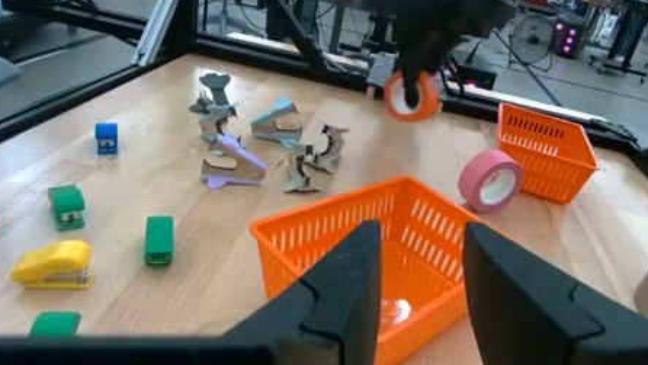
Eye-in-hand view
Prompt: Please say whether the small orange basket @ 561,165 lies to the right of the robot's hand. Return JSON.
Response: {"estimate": true}

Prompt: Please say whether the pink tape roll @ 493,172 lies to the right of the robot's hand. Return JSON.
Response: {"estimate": true}

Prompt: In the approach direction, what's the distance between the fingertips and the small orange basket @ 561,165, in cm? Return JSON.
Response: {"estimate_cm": 38.4}

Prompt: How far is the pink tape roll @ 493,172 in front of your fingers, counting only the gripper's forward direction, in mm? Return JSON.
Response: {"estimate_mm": 323}

